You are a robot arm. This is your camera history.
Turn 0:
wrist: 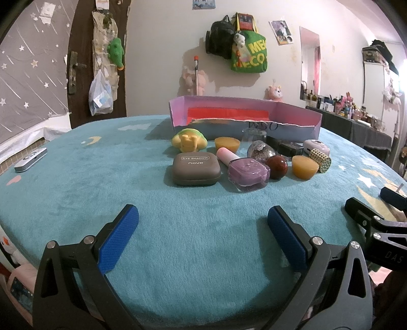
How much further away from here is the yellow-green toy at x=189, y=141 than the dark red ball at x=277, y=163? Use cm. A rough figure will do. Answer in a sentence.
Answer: The depth of the yellow-green toy at x=189, y=141 minus the depth of the dark red ball at x=277, y=163 comes out to 4 cm.
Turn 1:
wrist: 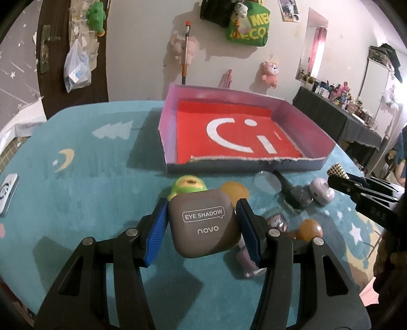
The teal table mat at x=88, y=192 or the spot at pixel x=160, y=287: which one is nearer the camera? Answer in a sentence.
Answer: Depth-wise, of the teal table mat at x=88, y=192 and the spot at pixel x=160, y=287, the nearer is the spot at pixel x=160, y=287.
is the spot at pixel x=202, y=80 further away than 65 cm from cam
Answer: yes
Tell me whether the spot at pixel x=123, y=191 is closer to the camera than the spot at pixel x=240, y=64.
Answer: yes
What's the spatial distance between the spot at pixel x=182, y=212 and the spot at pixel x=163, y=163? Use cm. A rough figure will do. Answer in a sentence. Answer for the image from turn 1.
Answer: A straight line from the spot at pixel x=182, y=212 to the spot at pixel x=163, y=163 would be 14 cm long.
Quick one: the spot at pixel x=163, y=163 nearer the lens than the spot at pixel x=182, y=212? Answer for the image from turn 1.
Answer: no
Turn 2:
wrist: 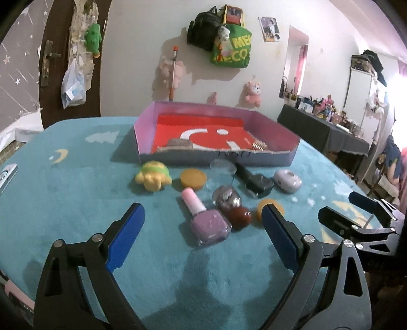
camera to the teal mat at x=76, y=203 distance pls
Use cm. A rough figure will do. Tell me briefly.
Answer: The depth of the teal mat at x=76, y=203 is 15 cm.
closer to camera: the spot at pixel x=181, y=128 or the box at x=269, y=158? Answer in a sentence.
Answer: For the spot at pixel x=181, y=128 versus the box at x=269, y=158, closer to the camera is the box at x=269, y=158.
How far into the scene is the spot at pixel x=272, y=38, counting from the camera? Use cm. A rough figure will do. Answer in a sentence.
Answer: The estimated depth of the spot at pixel x=272, y=38 from the camera is 105 cm.
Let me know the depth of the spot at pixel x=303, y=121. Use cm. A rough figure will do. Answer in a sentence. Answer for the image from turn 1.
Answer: In camera coordinates, the spot at pixel x=303, y=121 has a depth of 32 cm.
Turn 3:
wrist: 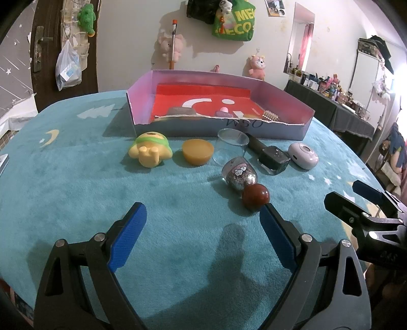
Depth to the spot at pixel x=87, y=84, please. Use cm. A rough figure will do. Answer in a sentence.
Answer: The estimated depth of the spot at pixel x=87, y=84 from the camera is 90 cm.
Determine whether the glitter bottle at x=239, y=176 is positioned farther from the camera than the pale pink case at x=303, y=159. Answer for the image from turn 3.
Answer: no
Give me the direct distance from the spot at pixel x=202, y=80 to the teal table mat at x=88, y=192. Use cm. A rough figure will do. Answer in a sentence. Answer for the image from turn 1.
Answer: The real-world distance between the spot at pixel x=202, y=80 and the teal table mat at x=88, y=192 is approximately 126 cm.
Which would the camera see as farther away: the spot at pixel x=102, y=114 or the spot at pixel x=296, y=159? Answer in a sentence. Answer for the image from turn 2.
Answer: Ranking the spot at pixel x=102, y=114 and the spot at pixel x=296, y=159 by depth, the farther comes out as the spot at pixel x=102, y=114.
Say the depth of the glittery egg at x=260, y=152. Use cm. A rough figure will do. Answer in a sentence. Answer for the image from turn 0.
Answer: The estimated depth of the glittery egg at x=260, y=152 from the camera is 17 cm.
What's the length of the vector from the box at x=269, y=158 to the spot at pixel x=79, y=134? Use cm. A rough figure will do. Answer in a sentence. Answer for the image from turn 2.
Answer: The segment joining the box at x=269, y=158 and the spot at pixel x=79, y=134 has a length of 47 cm.
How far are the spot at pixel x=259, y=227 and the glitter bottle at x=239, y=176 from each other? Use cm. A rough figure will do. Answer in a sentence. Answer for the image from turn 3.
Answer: distance from the spot at pixel x=259, y=227 to the glitter bottle at x=239, y=176 is roughly 5 cm
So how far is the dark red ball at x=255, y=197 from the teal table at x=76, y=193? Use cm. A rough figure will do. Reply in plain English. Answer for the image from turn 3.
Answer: Straight-line distance, the dark red ball at x=255, y=197 to the teal table at x=76, y=193: 18 cm.
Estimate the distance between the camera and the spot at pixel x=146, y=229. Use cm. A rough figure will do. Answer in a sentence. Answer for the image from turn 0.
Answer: The camera depth at the spot at pixel x=146, y=229 is 10 cm.
